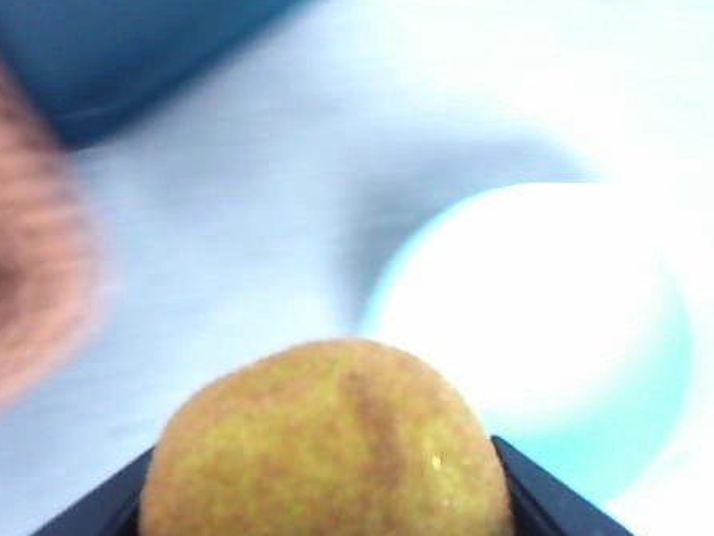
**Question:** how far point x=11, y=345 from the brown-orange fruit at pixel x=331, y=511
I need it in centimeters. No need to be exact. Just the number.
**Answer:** 17

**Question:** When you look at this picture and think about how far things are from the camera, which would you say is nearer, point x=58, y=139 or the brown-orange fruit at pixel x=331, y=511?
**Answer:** brown-orange fruit at pixel x=331, y=511

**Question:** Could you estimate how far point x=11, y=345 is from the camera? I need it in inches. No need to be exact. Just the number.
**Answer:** 9

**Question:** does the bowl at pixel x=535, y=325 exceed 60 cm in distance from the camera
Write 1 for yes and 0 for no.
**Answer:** 0

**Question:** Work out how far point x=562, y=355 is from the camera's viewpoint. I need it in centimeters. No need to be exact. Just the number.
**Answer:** 30

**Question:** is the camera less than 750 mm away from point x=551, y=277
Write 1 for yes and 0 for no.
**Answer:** 1

